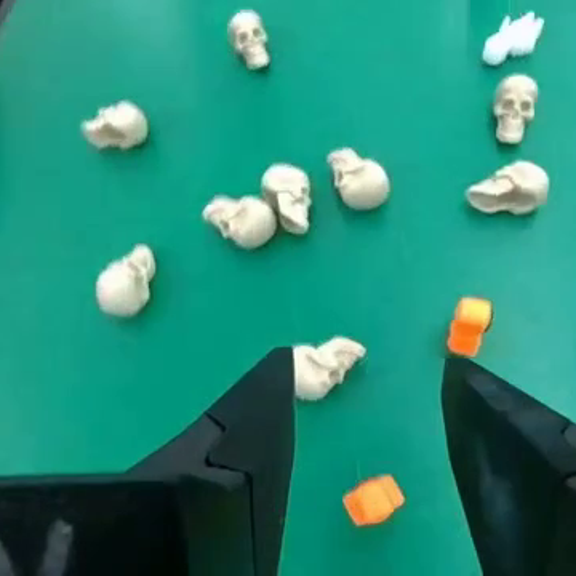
### How far to the left or right of where the gripper is pointing is the skull at [325, 367]? Tell me briefly.
About 0.9 cm left.

### Along the direction of approach, how far does the skull at [325, 367] lie ahead of the tips? Tell me briefly.
Roughly 7.9 cm.

